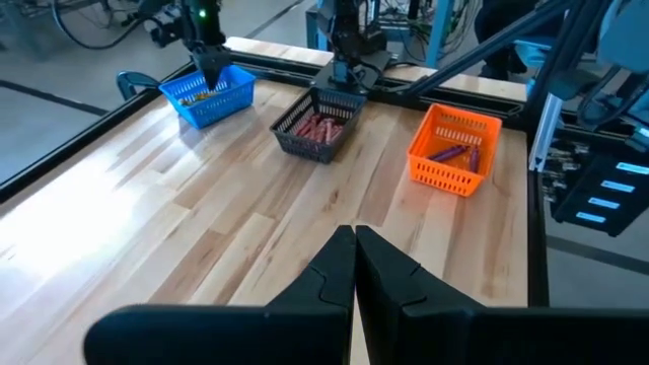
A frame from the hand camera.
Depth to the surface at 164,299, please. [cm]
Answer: 38.2 cm.
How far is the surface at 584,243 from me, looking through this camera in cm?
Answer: 145.6 cm.
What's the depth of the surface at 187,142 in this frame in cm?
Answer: 59.0 cm.
